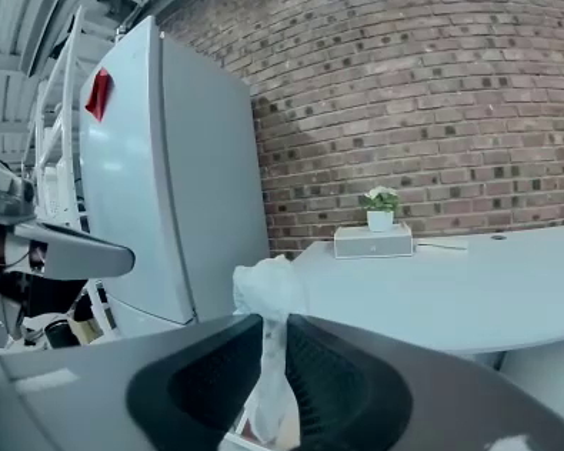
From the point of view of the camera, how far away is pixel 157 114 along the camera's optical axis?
1.431 feet

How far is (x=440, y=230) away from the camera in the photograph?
2.412 feet

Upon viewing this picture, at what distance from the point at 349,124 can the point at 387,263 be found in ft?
1.822

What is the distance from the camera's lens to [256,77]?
2.970ft

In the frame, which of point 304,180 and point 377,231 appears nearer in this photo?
point 377,231

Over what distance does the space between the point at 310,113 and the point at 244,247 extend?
62.4 cm

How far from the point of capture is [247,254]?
81.3 centimetres

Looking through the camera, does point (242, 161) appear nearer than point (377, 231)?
No

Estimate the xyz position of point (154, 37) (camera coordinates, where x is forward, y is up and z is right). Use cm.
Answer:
(39.1, 48.4, -33.2)

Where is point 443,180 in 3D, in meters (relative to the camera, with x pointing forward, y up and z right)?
(0.696, 0.161, 0.612)

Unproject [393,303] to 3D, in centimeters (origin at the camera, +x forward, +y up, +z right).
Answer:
(40.7, -16.3, 22.9)

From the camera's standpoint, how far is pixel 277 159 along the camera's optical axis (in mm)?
954

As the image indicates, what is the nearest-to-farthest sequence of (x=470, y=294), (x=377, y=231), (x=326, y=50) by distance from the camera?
1. (x=470, y=294)
2. (x=377, y=231)
3. (x=326, y=50)

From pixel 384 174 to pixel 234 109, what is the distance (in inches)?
25.20

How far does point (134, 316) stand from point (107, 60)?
0.840 meters

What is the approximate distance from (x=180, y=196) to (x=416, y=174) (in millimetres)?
813

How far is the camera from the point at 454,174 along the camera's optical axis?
0.673 m

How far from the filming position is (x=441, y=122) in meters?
0.648

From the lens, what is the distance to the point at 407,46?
2.028 feet

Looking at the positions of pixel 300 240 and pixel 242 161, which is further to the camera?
pixel 300 240

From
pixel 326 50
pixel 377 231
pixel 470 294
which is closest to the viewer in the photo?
pixel 470 294

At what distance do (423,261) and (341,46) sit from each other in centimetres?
88.8

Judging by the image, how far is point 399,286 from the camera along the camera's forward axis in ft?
1.530
